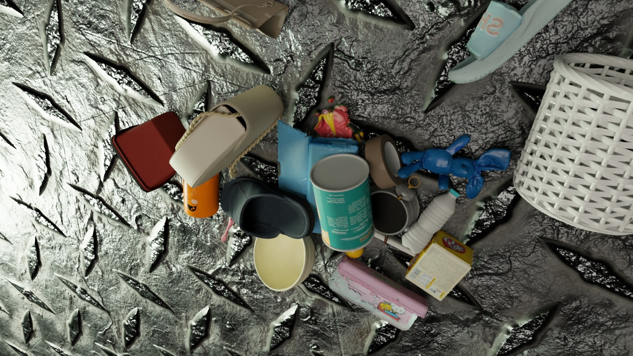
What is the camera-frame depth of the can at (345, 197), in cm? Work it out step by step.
Edges: (339, 153), (346, 252)
True span across the line of sight ~ 17.4 cm
Span in pixels = sqrt((346 - 339)**2 + (252 - 153)**2) = 99 px
Focal length ~ 450 px
Depth = focal length * true span / span in pixels = 450 * 17.4 / 99 = 79.1 cm
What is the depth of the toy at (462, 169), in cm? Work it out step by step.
Edges: (398, 174), (510, 153)
True span across the line of sight ~ 19.7 cm
Span in pixels = sqrt((510 - 398)**2 + (174 - 153)**2) = 114 px
Depth = focal length * true span / span in pixels = 450 * 19.7 / 114 = 77.8 cm
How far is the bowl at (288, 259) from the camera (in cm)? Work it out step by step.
Edges: (253, 258), (315, 258)
True span across the line of sight ~ 13.3 cm
Span in pixels = 315 - 253 = 62 px
Depth = focal length * true span / span in pixels = 450 * 13.3 / 62 = 96.5 cm
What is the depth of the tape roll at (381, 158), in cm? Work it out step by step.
Edges: (376, 136), (392, 187)
True span across the line of sight ~ 9.4 cm
Span in pixels = sqrt((392 - 376)**2 + (187 - 136)**2) = 53 px
Depth = focal length * true span / span in pixels = 450 * 9.4 / 53 = 79.8 cm
